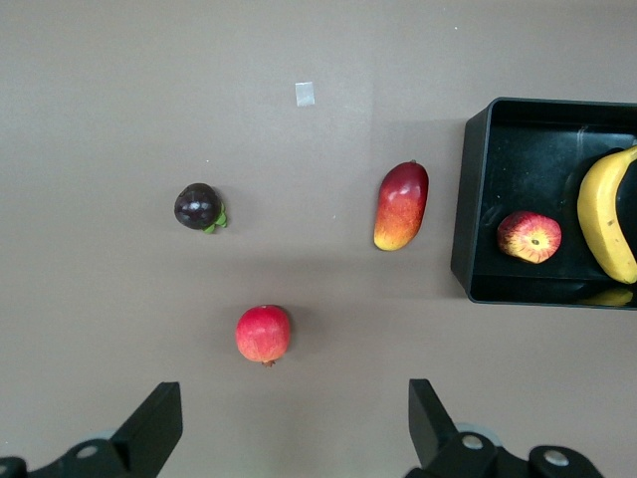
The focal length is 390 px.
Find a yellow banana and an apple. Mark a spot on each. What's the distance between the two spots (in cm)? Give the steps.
Yellow banana: pixel (604, 238), depth ≈ 51.7 cm
Apple: pixel (530, 236), depth ≈ 49.2 cm
Offset across the image ≈ 11.6 cm
Depth offset = 51.7 - 49.2 = 2.5 cm
Straight-line distance = √(offset across the image² + depth offset²) = √(11.6² + 2.5²) = 11.9 cm
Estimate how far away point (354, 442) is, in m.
0.625
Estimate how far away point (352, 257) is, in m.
0.564
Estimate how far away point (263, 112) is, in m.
0.525
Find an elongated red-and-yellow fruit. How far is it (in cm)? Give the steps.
Location: (403, 191)
Edge pixels: (396, 249), (407, 162)
Size in pixels = √((407 - 396)² + (249 - 162)²) = 88 px
Actual size ≈ 11.5 cm
Depth = focal length × actual size / size in pixels = 390 × 11.5 / 88 = 51.0 cm
